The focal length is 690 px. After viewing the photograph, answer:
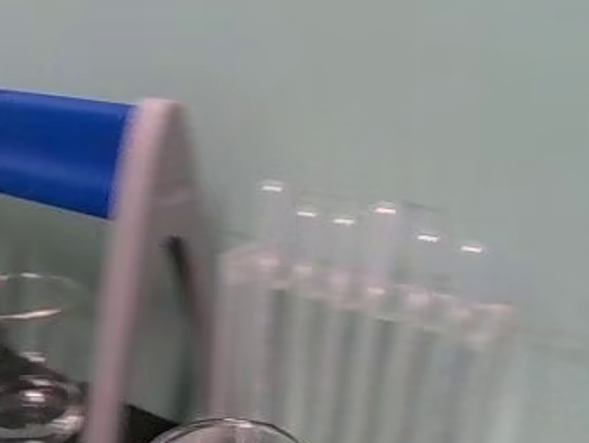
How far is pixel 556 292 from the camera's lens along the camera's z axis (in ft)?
1.285

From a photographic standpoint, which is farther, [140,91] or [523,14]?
[140,91]

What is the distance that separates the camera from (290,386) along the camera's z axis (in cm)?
47.9

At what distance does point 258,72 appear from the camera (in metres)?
0.453

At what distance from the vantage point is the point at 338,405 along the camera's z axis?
18.37 inches

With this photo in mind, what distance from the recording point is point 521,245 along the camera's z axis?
396mm

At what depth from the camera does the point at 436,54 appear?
0.398 metres

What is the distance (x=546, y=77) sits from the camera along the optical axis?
1.229 feet

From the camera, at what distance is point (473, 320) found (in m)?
0.359

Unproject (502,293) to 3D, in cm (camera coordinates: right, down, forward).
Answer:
(11.6, 4.2, 40.6)

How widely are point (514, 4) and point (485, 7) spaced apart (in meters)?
0.014

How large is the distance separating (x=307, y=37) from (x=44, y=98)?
0.169 metres

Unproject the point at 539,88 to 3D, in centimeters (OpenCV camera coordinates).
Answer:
(12.2, -6.6, 37.6)

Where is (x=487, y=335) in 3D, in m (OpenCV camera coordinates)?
(0.093, 0.057, 0.348)

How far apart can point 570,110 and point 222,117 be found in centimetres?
21.3

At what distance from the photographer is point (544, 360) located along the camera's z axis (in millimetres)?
402

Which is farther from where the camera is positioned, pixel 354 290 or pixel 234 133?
pixel 234 133

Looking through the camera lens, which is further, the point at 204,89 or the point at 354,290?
the point at 204,89

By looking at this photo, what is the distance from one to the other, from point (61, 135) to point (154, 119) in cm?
7.6

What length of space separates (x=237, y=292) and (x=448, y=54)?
17.6 centimetres

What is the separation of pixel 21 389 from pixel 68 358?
110mm
